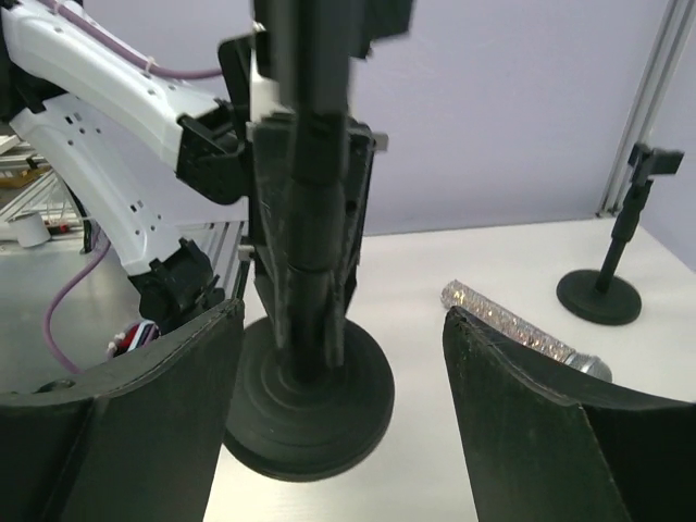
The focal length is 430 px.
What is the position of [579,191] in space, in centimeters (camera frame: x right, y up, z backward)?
(45.6, 13.6, -84.1)

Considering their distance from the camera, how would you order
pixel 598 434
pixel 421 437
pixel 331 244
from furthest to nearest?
pixel 421 437, pixel 331 244, pixel 598 434

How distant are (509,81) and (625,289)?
380 mm

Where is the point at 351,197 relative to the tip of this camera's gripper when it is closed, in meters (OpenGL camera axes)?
(0.004, 0.052, -0.078)

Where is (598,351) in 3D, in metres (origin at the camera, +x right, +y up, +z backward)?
(0.317, -0.116, -0.537)

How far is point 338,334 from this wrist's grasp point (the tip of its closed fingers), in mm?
66

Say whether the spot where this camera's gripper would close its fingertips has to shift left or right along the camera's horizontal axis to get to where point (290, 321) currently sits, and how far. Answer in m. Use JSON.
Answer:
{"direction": "left", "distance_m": 0.026}

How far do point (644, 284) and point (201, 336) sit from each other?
71.1 centimetres

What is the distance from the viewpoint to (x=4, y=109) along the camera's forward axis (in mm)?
394

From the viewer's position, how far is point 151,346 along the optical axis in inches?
3.94

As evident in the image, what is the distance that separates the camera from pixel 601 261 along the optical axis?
26.88 inches

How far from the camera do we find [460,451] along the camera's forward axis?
444 mm

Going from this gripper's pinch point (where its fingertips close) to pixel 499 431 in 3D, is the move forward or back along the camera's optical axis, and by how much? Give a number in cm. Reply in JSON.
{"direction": "back", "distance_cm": 5.7}

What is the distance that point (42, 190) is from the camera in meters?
0.97

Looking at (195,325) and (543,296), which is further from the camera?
(543,296)

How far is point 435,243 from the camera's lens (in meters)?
0.75

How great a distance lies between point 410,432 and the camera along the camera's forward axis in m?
0.47

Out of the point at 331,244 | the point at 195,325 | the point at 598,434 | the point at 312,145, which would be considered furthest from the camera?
the point at 331,244

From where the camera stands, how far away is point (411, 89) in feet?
2.33

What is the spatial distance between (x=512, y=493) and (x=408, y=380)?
449mm

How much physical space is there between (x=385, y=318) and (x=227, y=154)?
1.168ft

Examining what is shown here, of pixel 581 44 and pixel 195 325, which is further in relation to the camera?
pixel 581 44

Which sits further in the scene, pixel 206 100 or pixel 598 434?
pixel 206 100

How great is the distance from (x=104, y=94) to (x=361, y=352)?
0.31 m

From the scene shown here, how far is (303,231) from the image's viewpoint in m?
0.17

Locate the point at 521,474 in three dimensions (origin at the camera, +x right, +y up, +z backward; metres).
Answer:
(0.033, -0.041, -0.081)

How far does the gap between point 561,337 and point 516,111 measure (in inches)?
15.95
